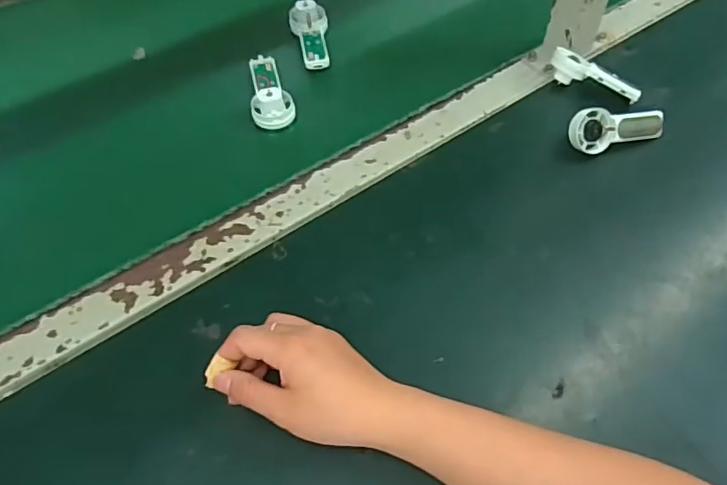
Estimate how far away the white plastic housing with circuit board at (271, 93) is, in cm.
54.3
